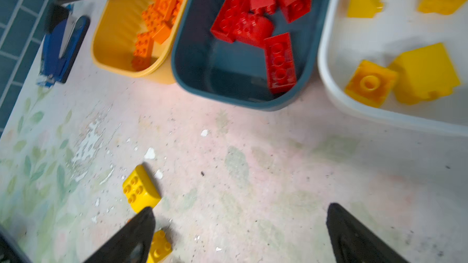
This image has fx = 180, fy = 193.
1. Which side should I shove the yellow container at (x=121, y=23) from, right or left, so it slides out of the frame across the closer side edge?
Right
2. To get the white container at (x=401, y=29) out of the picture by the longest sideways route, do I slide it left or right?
Left
